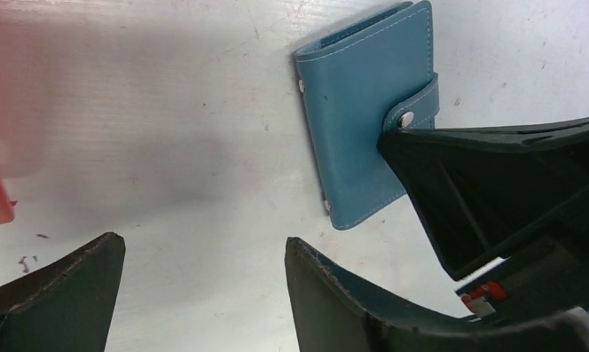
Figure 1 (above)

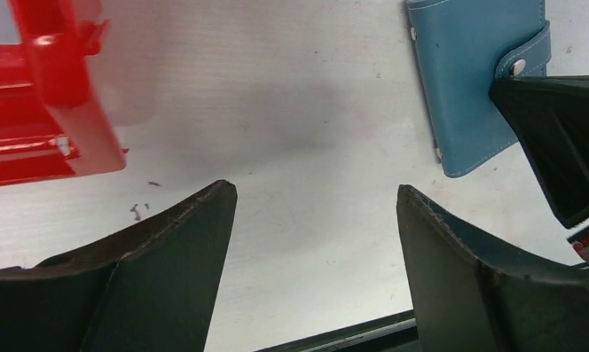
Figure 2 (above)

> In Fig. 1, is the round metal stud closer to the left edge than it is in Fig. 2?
yes
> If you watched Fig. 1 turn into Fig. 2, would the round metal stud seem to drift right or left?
right
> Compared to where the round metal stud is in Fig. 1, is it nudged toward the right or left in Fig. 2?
right
